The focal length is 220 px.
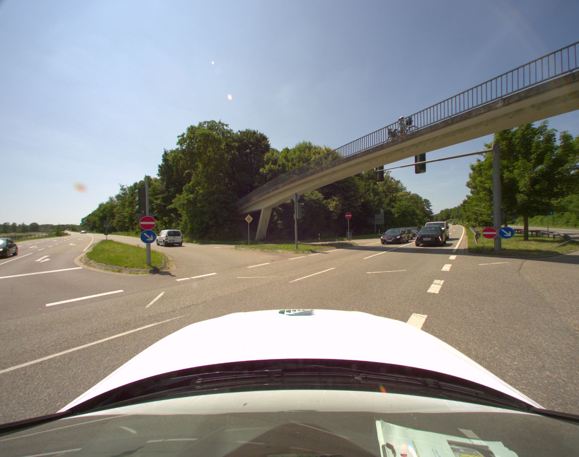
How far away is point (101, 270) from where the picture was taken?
9.62 metres

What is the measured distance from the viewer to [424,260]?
376 inches

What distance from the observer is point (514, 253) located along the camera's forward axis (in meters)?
10.2

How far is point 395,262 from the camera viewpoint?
9282 mm

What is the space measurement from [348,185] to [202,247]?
24778mm

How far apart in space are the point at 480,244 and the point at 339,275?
43.4 ft

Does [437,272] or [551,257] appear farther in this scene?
[551,257]

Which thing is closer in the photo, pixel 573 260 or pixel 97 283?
pixel 97 283

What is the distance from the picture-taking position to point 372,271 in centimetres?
760

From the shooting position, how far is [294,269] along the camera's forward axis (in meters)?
8.63

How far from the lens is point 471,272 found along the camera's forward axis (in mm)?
6768

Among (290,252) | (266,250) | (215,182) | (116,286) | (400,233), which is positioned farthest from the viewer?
(215,182)

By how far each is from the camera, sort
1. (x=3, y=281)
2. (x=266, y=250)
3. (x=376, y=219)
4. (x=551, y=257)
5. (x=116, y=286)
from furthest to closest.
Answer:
(x=376, y=219)
(x=266, y=250)
(x=551, y=257)
(x=3, y=281)
(x=116, y=286)

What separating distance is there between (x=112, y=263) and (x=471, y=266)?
49.5 feet

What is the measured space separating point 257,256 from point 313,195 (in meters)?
20.6

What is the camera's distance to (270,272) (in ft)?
27.1

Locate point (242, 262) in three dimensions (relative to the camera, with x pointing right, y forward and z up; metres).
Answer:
(-2.65, 11.13, -1.77)

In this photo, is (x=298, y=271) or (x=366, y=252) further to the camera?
(x=366, y=252)

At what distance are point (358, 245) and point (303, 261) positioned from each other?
36.6 feet

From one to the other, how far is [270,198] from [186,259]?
48.5 ft

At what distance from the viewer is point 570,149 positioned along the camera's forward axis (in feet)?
45.6

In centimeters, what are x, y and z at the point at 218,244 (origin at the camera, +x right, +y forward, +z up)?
(-923, 2668, -213)

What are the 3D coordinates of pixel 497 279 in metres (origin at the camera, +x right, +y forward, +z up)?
(5.38, 5.70, -1.37)
